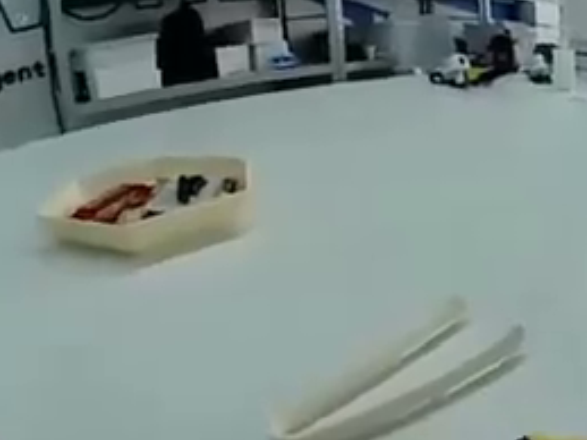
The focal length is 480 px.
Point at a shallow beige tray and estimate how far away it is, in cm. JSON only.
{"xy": [220, 218], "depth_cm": 39.5}
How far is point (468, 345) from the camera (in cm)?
23.9
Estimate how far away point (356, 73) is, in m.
2.600
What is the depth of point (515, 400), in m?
0.196
